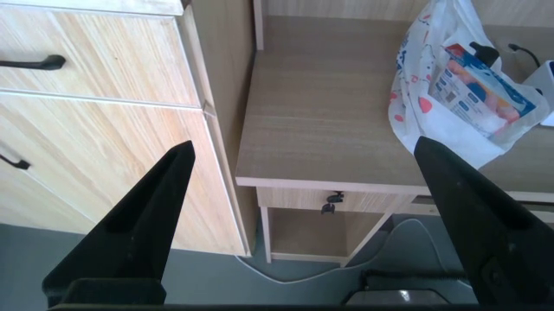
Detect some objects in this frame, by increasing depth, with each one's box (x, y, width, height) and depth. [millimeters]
light wood cabinet: [0, 0, 258, 256]; 396 mm
white plastic bag: [389, 0, 161, 168]; 468 mm
light wood cabinet: [236, 0, 318, 264]; 474 mm

